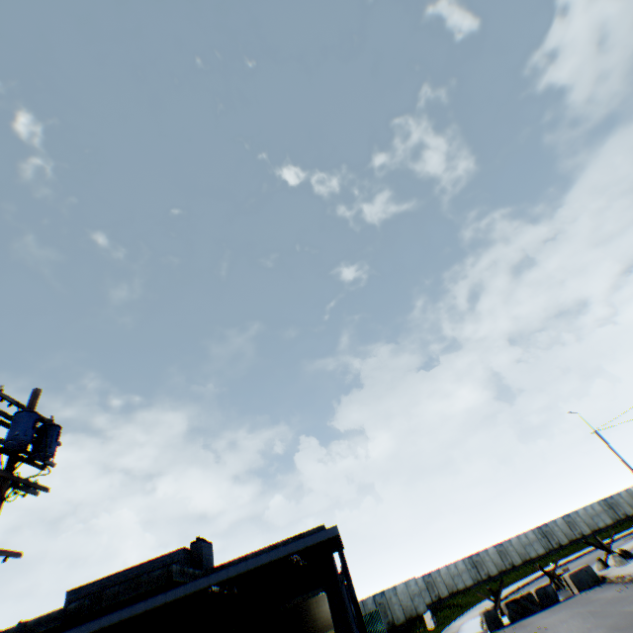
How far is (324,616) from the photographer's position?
22.8m

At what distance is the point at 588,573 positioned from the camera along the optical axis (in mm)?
18359

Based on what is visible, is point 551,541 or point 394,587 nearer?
point 394,587

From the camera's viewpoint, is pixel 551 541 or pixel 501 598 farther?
pixel 551 541

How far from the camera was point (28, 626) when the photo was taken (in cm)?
1534

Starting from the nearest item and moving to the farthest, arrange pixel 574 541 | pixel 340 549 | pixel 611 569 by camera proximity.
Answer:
pixel 340 549
pixel 611 569
pixel 574 541

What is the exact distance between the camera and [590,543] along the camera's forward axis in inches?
795

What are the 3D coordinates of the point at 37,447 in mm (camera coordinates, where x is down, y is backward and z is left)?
(3345, -8078, 7131)

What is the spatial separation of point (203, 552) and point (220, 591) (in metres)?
3.39

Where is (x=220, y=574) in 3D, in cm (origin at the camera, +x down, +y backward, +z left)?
(1205, -1480, 451)

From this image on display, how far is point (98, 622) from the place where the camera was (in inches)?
556

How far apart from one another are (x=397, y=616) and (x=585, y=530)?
3200 centimetres

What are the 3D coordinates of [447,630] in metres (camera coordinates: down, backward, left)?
(21.33, -21.50, -8.90)

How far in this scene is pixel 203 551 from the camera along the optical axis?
20.6 metres

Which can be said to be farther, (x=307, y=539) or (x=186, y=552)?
(x=186, y=552)

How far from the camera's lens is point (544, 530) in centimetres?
4478

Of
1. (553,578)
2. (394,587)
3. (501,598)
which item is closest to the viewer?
(553,578)

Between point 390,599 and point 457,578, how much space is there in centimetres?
1608

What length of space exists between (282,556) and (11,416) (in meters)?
12.8

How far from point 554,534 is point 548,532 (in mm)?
718

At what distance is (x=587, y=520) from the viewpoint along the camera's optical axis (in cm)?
4500

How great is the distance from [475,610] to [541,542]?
2819 cm

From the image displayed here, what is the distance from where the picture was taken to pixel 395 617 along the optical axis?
104 ft
